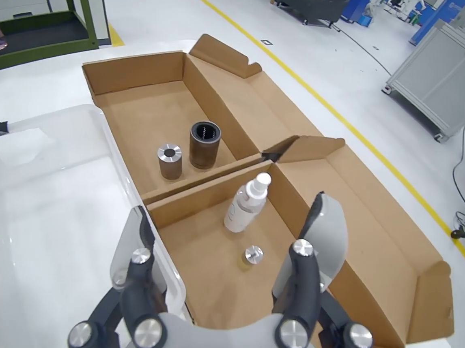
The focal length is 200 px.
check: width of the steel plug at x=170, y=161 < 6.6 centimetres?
Yep
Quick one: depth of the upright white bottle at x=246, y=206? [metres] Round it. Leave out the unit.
0.24
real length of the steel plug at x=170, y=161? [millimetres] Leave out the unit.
61
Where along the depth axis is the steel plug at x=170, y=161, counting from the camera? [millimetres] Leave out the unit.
307
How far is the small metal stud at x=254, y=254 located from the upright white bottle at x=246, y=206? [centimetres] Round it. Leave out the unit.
7
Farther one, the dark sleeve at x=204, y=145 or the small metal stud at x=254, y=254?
dark sleeve
